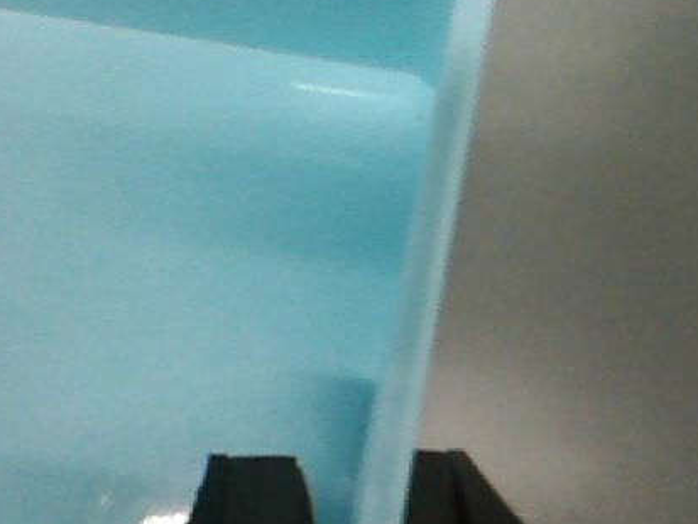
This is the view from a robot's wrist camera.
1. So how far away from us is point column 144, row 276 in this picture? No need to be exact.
The depth of point column 144, row 276 is 20 cm.
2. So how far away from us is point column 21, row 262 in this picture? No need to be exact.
The depth of point column 21, row 262 is 20 cm.
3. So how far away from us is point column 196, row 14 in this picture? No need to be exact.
The depth of point column 196, row 14 is 20 cm.
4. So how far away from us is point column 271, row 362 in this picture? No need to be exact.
The depth of point column 271, row 362 is 20 cm.
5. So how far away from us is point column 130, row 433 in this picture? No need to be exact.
The depth of point column 130, row 433 is 20 cm.
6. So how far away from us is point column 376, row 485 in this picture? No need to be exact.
The depth of point column 376, row 485 is 9 cm.
